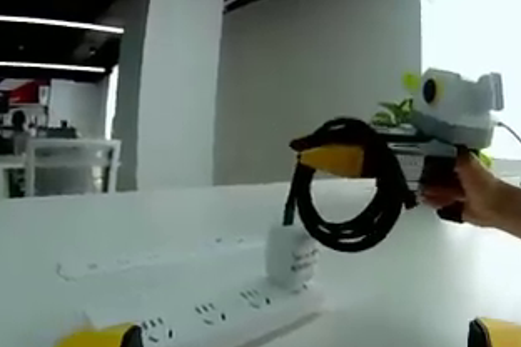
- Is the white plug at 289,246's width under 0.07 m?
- Yep
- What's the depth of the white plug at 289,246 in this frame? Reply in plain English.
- The estimated depth of the white plug at 289,246 from the camera is 11.3 in.
